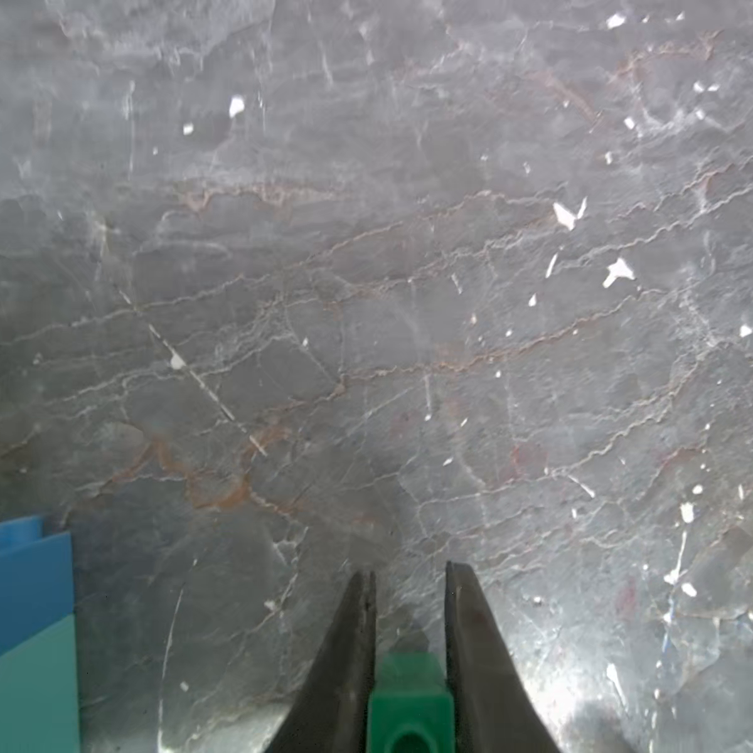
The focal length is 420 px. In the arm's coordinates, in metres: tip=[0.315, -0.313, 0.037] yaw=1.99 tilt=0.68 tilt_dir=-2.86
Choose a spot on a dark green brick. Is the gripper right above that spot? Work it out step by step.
Dark green brick: at (408, 711)
Going straight down, the gripper lands at: (404, 572)
Offset right in the image ≈ -0.003 m
Offset up in the image ≈ -0.007 m
Image right, in the arm's axes = (cos(yaw), sin(yaw)) = (cos(1.99), sin(1.99)) = (-0.407, 0.913)
Image up, in the arm's axes = (-sin(yaw), cos(yaw)) = (-0.913, -0.407)
Move = offset right · image right + offset up · image up = -0.003 · (-0.407, 0.913) + (-0.007) · (-0.913, -0.407) = (0.008, 0.000) m
Goal = tip + move = (0.315, -0.313) + (0.008, 0.000) = (0.323, -0.313) m
Distance to move = √(0.008² + 0.000²) = 0.008 m
Lined up (within 0.02 m)? 0.008 < 0.02, so yes
